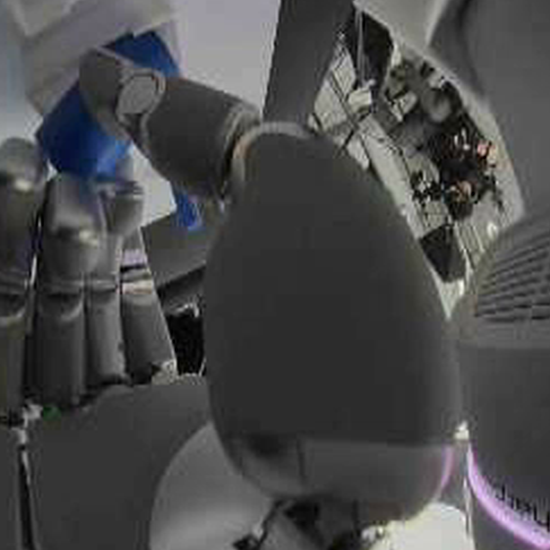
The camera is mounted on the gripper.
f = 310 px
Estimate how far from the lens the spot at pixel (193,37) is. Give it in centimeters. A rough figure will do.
13
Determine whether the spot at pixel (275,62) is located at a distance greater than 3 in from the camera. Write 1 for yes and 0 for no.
1
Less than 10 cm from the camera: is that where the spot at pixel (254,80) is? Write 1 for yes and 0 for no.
0
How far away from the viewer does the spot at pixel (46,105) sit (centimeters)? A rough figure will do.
9
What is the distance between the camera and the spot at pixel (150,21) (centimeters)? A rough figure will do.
9
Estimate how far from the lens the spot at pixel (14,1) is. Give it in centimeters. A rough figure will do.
5
